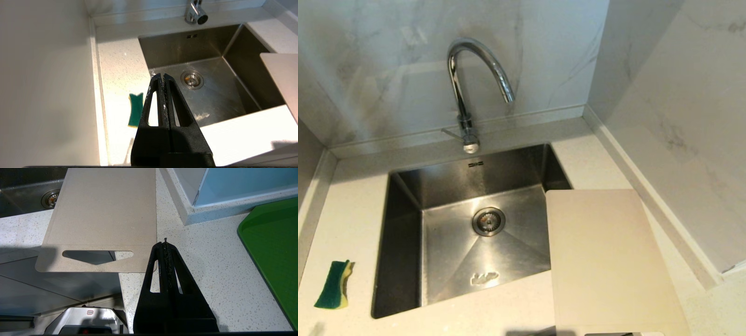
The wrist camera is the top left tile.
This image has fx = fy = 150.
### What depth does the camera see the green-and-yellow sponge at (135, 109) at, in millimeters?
Somewhere near 405 mm.

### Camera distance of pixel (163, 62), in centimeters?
76.0 cm from the camera.

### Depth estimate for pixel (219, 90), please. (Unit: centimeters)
I'd estimate 74.6 cm.

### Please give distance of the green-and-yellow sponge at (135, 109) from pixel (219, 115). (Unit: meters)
Around 0.429 m.

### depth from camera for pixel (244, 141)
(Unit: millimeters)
397 mm from the camera.

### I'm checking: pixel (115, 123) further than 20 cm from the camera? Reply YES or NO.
YES

